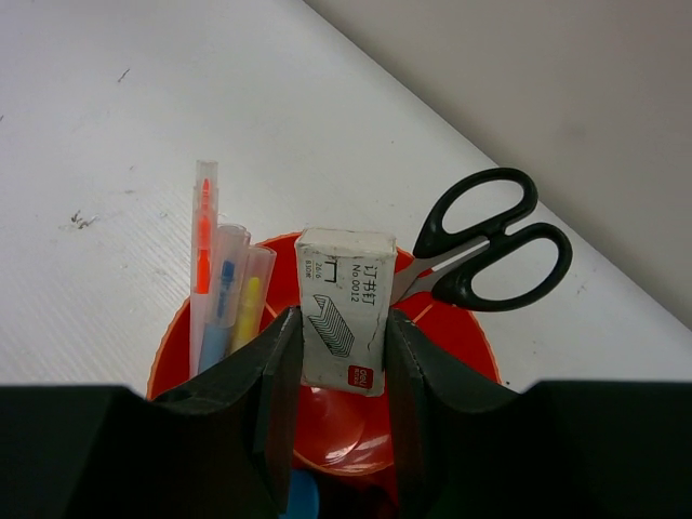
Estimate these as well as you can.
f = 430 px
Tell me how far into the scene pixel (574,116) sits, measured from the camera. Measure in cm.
31.0
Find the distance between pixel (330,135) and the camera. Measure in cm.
35.1
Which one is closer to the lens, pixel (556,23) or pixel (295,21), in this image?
pixel (556,23)
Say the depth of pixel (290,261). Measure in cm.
21.1
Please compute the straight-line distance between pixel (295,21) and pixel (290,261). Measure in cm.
29.5
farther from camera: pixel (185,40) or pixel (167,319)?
pixel (185,40)
